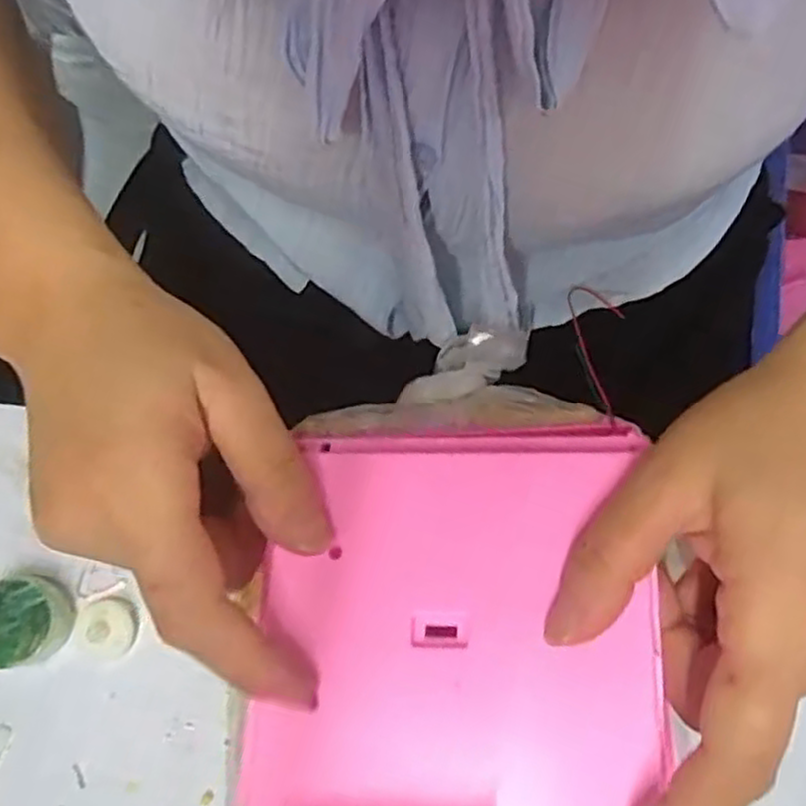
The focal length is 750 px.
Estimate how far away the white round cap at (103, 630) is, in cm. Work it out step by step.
Endpoints: (74, 627), (139, 627)
Physical size ≈ 2.6 cm
Apparent size = 139 − 74 = 65 px
Depth = focal length × physical size ÷ apparent size = 750 × 2.6 ÷ 65 = 30.0 cm
